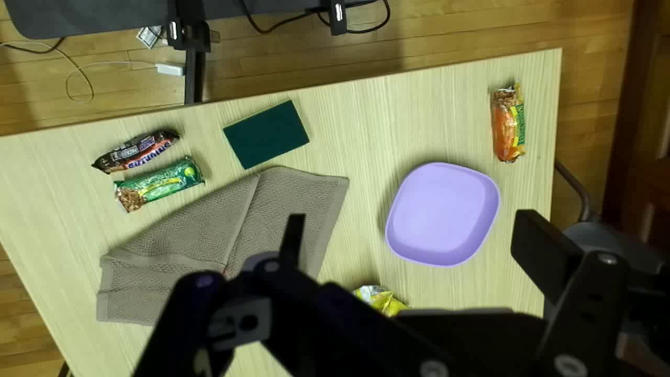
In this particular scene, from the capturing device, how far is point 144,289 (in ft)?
2.134

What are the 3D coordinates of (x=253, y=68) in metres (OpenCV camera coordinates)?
(-0.274, -0.371, 1.231)

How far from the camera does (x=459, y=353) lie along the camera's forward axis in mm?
81

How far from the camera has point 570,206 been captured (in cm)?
156.9

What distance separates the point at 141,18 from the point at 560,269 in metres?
0.657

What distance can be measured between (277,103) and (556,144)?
1277mm

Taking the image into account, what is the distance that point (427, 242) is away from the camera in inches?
27.02

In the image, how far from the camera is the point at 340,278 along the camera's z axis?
69.6cm

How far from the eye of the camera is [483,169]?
2.134 ft

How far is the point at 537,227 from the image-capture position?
0.138 meters

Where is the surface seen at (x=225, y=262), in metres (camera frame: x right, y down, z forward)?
(-0.191, 0.133, 0.648)

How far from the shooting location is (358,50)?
1.245 meters

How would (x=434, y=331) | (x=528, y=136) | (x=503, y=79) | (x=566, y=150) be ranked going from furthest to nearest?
1. (x=566, y=150)
2. (x=528, y=136)
3. (x=503, y=79)
4. (x=434, y=331)

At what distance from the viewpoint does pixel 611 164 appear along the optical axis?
148.7 centimetres

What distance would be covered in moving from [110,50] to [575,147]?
165.3 centimetres

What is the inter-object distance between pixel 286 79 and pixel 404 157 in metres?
0.753

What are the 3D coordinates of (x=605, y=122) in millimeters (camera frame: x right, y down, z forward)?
(1007, -231, 1441)

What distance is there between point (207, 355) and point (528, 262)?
11.7cm

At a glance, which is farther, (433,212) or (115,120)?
(433,212)

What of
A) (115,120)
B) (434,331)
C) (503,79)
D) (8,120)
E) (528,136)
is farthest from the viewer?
(8,120)

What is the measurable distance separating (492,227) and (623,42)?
3.666 ft

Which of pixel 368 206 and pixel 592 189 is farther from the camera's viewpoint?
pixel 592 189

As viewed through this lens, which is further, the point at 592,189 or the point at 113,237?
the point at 592,189
